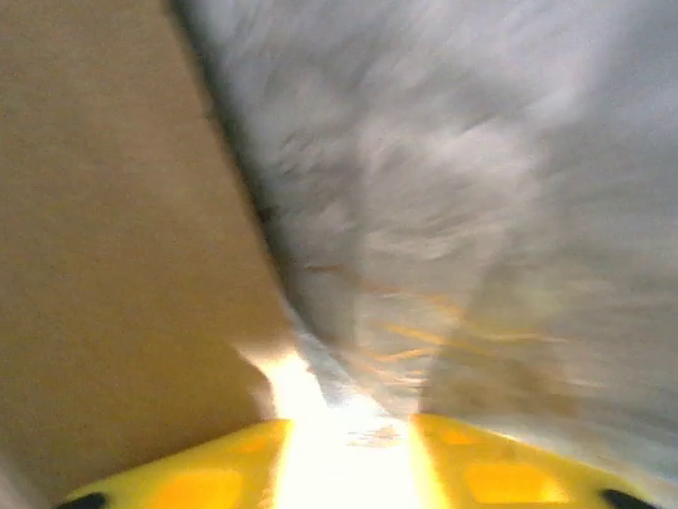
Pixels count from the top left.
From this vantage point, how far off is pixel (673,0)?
The camera is 3.8 cm from pixel (673,0).

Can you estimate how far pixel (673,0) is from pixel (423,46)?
Close to 2.3 cm.

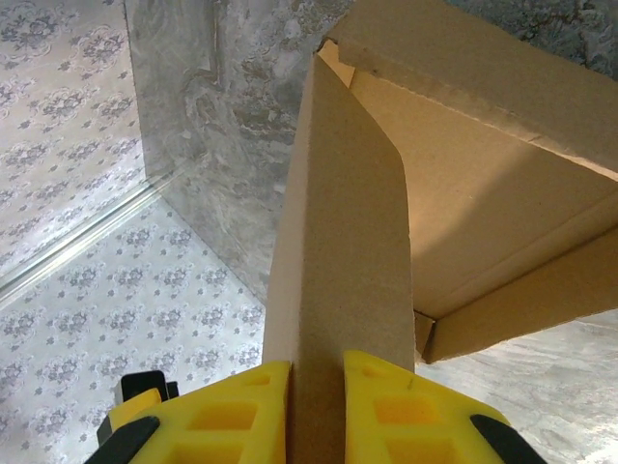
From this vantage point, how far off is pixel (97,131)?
The camera is 54.0 cm from pixel (97,131).

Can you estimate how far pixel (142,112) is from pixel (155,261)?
Close to 34.7 cm.

